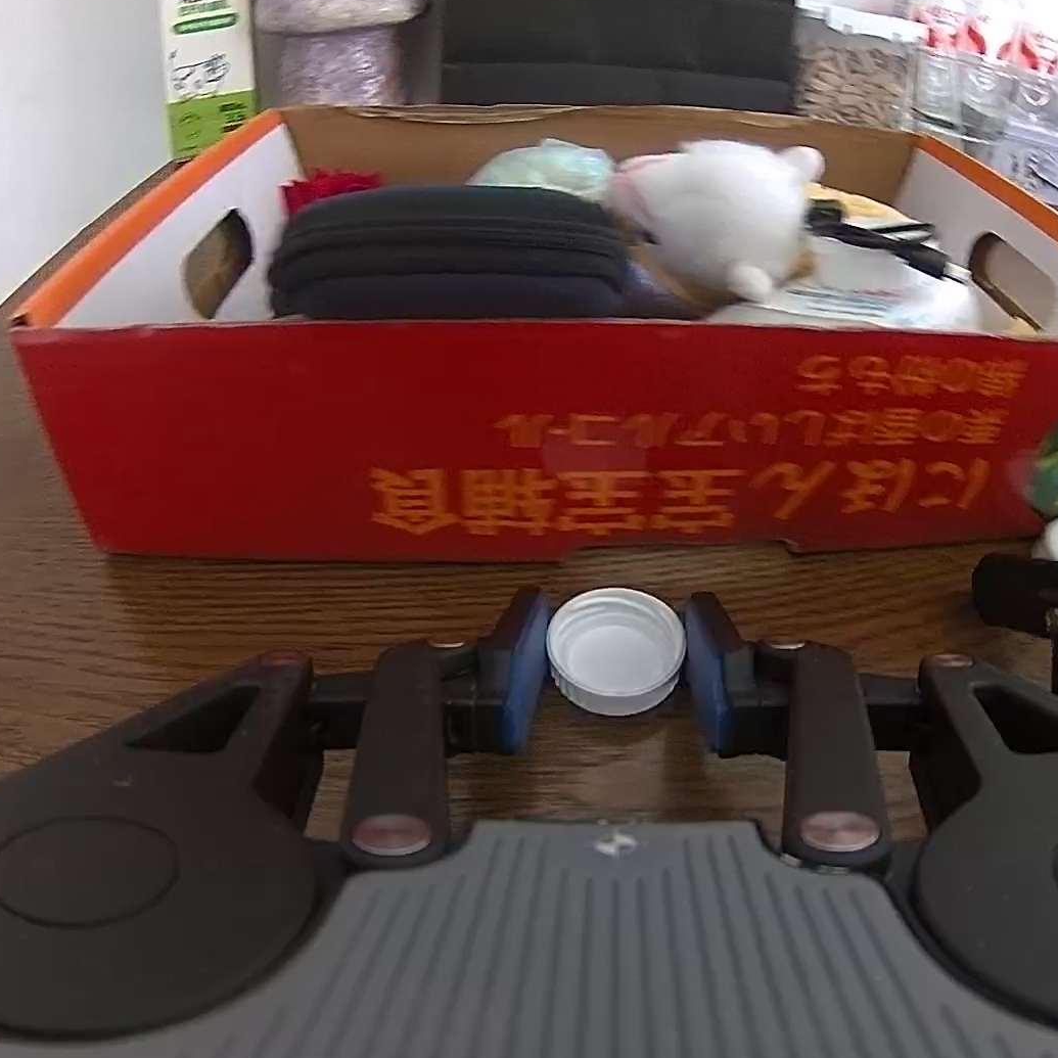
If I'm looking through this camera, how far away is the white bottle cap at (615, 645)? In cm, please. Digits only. 14.8
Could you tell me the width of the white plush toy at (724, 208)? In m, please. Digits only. 0.061
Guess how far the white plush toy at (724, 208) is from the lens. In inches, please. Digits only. 8.6
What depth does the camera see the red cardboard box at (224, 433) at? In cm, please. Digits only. 15.2
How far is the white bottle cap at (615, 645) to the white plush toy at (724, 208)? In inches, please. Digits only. 5.2
